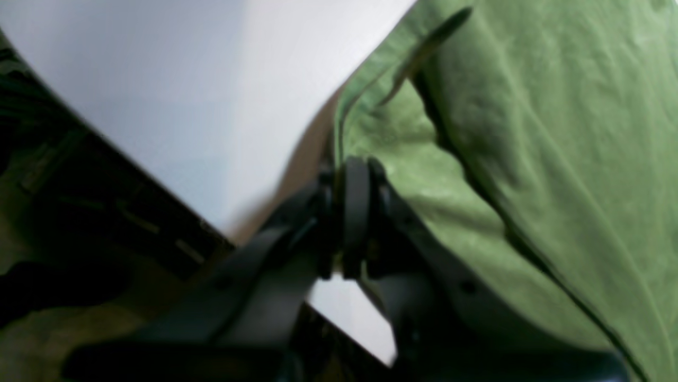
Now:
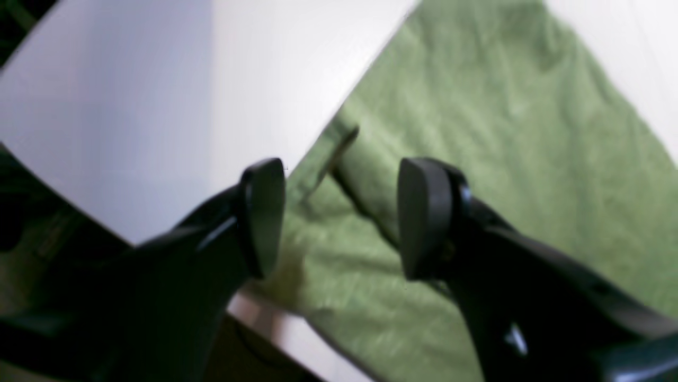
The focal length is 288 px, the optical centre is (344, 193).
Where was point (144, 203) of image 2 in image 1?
[139, 84]
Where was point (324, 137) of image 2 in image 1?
[404, 27]
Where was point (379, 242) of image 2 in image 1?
[463, 185]
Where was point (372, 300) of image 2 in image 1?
hidden
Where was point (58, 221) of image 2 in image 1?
[44, 152]
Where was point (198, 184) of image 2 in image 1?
[223, 65]
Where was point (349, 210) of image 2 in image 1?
[430, 136]
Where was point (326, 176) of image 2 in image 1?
[406, 82]
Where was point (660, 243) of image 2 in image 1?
out of view
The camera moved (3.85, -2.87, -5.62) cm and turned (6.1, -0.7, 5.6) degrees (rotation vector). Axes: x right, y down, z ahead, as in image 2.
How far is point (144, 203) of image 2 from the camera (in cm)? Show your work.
Match in image 1: (139, 84)
Lens distortion: small
Corrected for the turn = (139, 84) rotated by (-6.1, 0.7, -5.6) degrees = (142, 138)
Shift in y = 138 − 203 = -65 px
Pixels from centre = 138 − 193 = -55 px
Depth = (focal length × move down − pixels from centre × move ahead) / shift = (288 × (-2.87) − (-55) × (-5.62)) / (-65) = (-826.56 − 309.1) / (-65) = -1135.66 / (-65) = 17.5 cm
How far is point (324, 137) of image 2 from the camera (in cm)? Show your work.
Match in image 1: (404, 27)
Lens distortion: small
Corrected for the turn = (404, 27) rotated by (-6.1, 0.7, -5.6) degrees = (390, 60)
Shift in y = 60 − 137 = -77 px
Pixels from centre = 60 − 193 = -133 px
Depth = (focal length × move down − pixels from centre × move ahead) / shift = (288 × (-2.87) − (-133) × (-5.62)) / (-77) = (-826.56 − 747.46) / (-77) = -1574.02 / (-77) = 20.4 cm
